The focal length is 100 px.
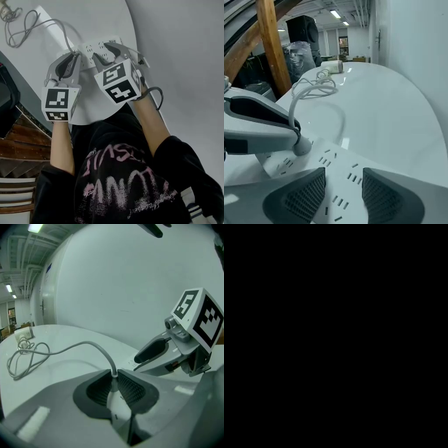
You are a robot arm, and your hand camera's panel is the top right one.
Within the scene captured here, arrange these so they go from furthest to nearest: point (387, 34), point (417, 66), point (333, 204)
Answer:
1. point (387, 34)
2. point (417, 66)
3. point (333, 204)

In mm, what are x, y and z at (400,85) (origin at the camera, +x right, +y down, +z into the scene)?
(242, -104, 355)

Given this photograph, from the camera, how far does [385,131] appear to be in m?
0.188

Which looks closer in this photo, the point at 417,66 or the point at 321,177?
the point at 321,177

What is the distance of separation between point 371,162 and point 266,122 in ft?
0.408

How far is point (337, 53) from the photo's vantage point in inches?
201.77

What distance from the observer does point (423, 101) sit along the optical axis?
25.3 centimetres

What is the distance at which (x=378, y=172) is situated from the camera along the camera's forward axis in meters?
0.079

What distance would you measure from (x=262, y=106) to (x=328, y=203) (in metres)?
0.129

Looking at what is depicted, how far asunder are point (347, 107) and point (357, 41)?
222.00 inches

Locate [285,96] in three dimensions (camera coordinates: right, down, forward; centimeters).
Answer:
(-20.3, -6.5, 40.7)

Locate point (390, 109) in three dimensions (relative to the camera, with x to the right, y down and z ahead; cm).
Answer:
(13.9, -0.8, 24.4)

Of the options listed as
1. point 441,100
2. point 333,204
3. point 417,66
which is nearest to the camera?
point 333,204

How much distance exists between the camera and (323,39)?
482.0 centimetres

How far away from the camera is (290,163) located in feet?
0.419

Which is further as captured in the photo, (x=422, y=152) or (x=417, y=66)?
(x=417, y=66)

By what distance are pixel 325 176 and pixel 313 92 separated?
31.9 centimetres

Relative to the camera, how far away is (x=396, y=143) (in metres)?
0.161

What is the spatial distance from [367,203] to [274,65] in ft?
4.665

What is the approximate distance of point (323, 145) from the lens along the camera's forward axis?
0.488ft

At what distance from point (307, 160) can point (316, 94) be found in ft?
0.872

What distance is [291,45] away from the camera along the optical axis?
1.343 meters

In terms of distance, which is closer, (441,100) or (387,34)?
(441,100)
